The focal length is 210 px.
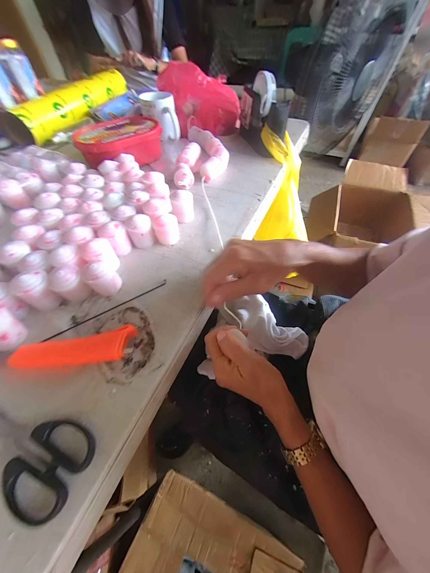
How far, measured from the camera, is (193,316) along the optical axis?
0.279m

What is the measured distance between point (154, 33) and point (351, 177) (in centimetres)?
166.4

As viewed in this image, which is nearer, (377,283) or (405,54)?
(377,283)

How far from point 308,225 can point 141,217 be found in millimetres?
980

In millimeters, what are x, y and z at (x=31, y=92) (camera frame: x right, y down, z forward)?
(-552, -585, 643)

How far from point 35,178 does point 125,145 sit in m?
0.190

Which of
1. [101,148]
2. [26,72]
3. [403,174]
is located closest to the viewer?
[101,148]

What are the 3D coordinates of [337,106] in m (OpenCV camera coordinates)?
(0.437, -0.644, 0.765)

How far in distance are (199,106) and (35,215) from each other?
0.478 m

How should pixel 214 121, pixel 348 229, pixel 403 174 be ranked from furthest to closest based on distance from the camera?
pixel 348 229 → pixel 403 174 → pixel 214 121

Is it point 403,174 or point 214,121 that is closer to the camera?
point 214,121

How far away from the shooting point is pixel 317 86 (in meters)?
0.813

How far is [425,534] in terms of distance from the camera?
0.396 feet

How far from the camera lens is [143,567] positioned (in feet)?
1.784

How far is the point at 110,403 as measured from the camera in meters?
0.220

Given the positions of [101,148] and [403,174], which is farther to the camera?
[403,174]

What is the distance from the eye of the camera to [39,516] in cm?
16.9

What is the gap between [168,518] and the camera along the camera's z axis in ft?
1.919

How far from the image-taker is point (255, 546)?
556 millimetres

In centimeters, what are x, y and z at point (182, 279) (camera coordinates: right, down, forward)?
(-4.8, -1.0, 31.0)

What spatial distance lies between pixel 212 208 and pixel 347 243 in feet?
1.913

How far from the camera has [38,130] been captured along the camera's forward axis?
0.570 metres

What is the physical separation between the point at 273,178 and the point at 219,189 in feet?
0.414
